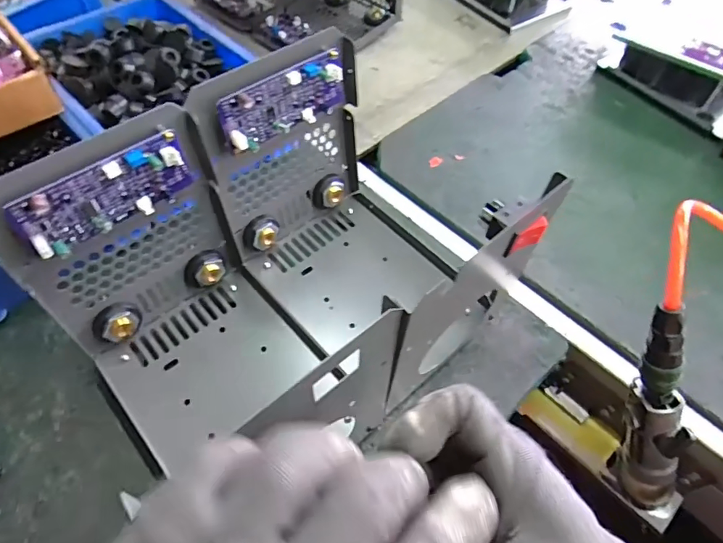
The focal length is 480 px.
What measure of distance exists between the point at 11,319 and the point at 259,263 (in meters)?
0.234

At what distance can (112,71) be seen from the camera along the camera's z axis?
519 mm

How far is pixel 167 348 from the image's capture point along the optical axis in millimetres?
425

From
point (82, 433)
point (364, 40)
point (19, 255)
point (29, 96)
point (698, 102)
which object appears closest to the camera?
point (19, 255)

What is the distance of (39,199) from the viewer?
0.288m

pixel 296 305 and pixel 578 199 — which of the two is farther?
pixel 578 199

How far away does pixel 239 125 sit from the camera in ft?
1.195

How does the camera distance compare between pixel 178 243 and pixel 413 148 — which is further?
pixel 413 148

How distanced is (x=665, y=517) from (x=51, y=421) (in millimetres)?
551

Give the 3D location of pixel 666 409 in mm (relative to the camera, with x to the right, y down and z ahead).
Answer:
(233, 105, 368)

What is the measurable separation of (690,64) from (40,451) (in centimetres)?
81.7

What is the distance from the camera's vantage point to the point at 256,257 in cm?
48.2

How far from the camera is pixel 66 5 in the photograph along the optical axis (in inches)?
25.21

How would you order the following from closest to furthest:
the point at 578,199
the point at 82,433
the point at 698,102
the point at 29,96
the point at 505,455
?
the point at 505,455
the point at 82,433
the point at 29,96
the point at 578,199
the point at 698,102

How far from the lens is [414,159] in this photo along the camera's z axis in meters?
0.585

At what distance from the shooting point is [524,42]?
28.88 inches

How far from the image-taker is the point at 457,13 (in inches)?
30.58

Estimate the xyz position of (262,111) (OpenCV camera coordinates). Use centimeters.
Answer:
(-7.7, -12.4, 37.1)

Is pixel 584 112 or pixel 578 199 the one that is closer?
pixel 578 199

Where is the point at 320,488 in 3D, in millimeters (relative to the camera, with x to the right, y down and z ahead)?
(-12, 62, 138)

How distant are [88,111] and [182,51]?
0.129 m

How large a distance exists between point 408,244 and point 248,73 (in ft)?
0.734

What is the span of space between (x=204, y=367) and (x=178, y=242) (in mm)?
110
